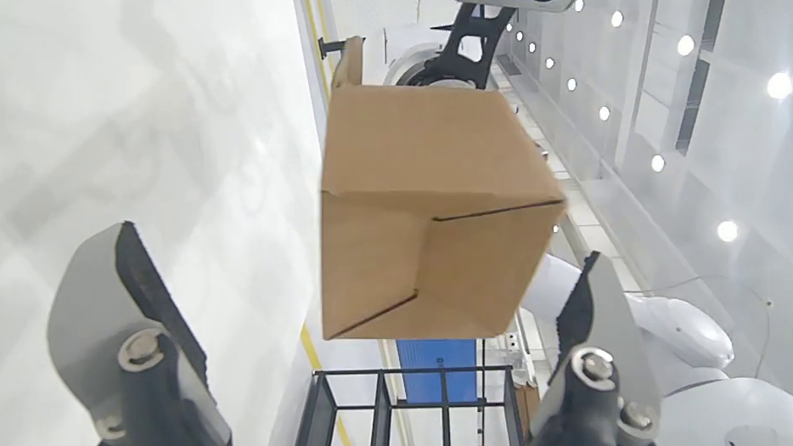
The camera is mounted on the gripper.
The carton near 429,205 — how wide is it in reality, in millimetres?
78 millimetres.
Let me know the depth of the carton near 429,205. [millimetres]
128 millimetres.
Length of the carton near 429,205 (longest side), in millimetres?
110 millimetres.
